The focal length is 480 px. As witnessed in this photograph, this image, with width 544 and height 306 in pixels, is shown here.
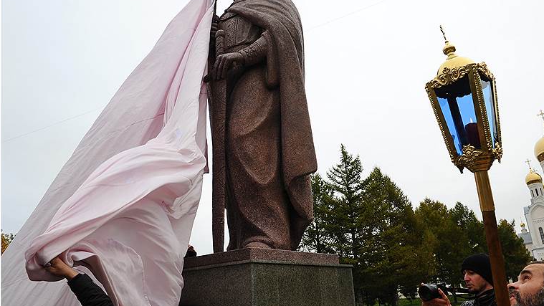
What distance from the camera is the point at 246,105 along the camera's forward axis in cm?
422

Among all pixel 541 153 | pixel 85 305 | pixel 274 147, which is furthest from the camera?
pixel 541 153

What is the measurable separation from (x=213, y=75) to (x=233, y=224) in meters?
1.32

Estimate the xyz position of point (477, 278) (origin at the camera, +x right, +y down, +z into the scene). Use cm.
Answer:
(144, 88, 330)

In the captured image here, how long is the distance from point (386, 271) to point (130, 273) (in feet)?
92.8

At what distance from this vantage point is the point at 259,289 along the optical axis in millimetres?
3197

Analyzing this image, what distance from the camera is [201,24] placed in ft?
14.8

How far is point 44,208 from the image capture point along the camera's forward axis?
140 inches

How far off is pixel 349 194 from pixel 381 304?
1703 cm

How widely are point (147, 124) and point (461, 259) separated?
4027 cm

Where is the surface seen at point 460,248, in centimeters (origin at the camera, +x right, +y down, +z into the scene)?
(1576, 797, 3938)

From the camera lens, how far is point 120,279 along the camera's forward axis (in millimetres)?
2720

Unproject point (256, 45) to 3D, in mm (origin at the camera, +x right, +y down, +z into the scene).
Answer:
(-140, -954, 4201)

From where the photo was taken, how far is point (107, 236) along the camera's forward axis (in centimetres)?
280

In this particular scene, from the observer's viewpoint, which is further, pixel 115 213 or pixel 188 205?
pixel 188 205

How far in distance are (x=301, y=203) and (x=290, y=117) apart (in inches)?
29.2

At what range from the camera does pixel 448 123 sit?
2.62 metres

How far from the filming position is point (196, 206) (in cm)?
345

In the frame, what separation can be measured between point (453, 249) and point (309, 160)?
39418mm

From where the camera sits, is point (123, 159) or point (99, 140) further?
point (99, 140)

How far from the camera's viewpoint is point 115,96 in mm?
4119

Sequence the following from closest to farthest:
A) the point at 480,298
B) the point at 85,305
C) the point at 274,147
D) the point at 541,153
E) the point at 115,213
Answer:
the point at 85,305, the point at 115,213, the point at 480,298, the point at 274,147, the point at 541,153

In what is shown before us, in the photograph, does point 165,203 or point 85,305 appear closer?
point 85,305
